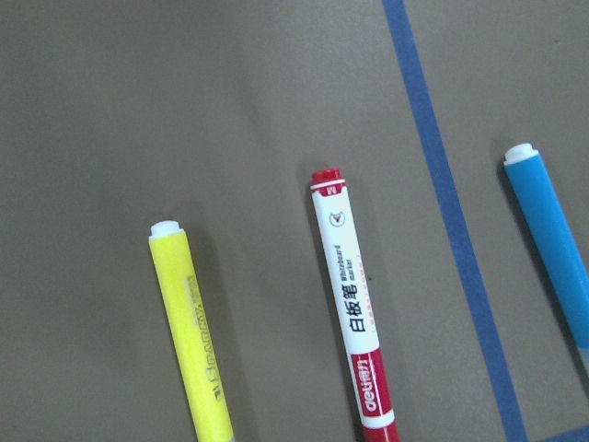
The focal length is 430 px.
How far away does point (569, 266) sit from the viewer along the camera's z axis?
0.579 feet

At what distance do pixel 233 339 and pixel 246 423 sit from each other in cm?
3.7

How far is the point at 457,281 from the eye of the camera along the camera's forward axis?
0.188 m

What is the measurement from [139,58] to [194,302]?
105 millimetres

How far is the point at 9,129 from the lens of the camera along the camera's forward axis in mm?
178

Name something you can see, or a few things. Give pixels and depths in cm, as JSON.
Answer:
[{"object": "yellow marker", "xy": [194, 342], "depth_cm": 17.1}, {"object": "blue pen", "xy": [552, 231], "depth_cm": 17.7}, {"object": "red pen", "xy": [354, 314], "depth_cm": 17.2}]

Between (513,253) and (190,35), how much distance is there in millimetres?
169

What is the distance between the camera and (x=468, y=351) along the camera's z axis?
0.189 m

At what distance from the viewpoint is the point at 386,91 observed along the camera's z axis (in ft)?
0.609

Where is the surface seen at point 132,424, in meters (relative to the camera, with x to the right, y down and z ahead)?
(-0.069, 0.086, 0.182)

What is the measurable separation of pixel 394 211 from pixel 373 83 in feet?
0.185

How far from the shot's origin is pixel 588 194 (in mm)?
191

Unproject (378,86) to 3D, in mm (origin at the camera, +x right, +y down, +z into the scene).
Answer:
(37, -59, 185)

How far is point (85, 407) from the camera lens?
0.181 metres

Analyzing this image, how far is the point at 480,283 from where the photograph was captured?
0.618 feet
